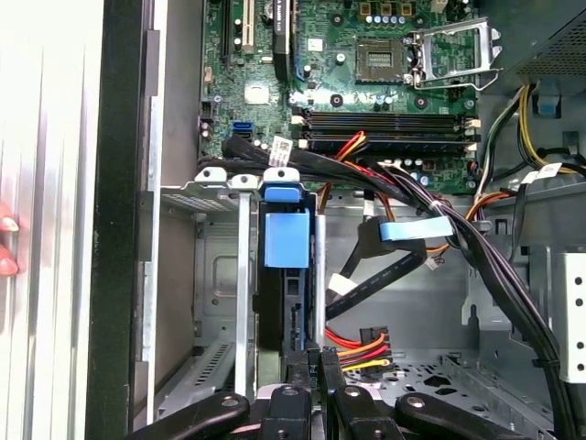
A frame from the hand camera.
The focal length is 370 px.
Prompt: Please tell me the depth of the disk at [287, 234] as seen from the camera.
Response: About 17.4 cm.

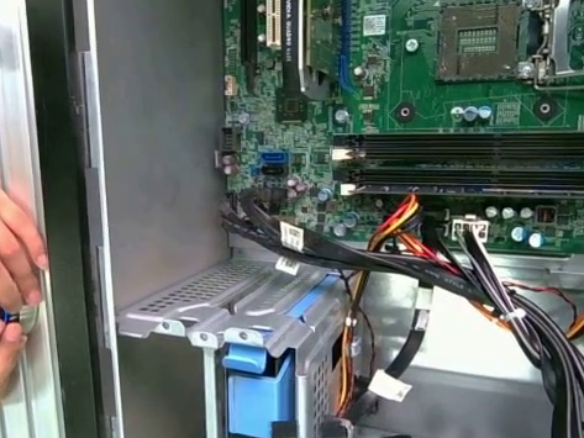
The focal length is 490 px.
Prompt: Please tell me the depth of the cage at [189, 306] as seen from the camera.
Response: About 23.7 cm.

